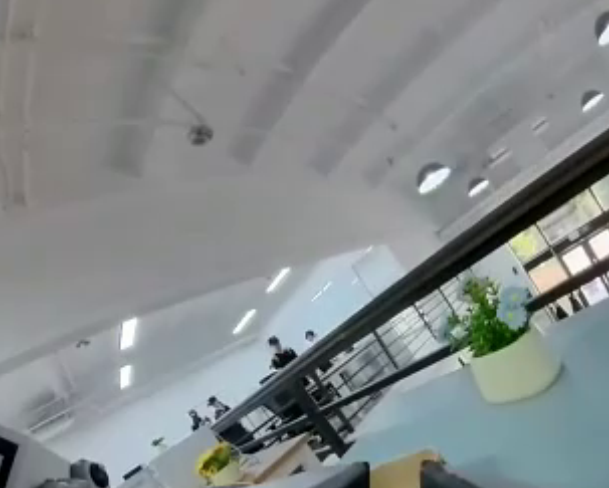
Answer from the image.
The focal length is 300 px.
[request] How far is the spot at x=539, y=398 from where the picture was taken? Give it in m.
[reply] I'd estimate 0.26 m.
[request] Could you tell me how far apart the spot at x=539, y=266 and the spot at x=539, y=398 really are? Give it in m.
[reply] Looks like 6.35 m.
[request] Give me the depth of the spot at x=234, y=193. Give it in m.
[reply] I'd say 3.77 m.
[request] The spot at x=314, y=81 is how far from the camera? Give it in m.
[reply] Roughly 3.56 m.
[request] Give me the range from the camera to the spot at x=350, y=137. Give it in m.
[reply] Depth: 4.58 m.
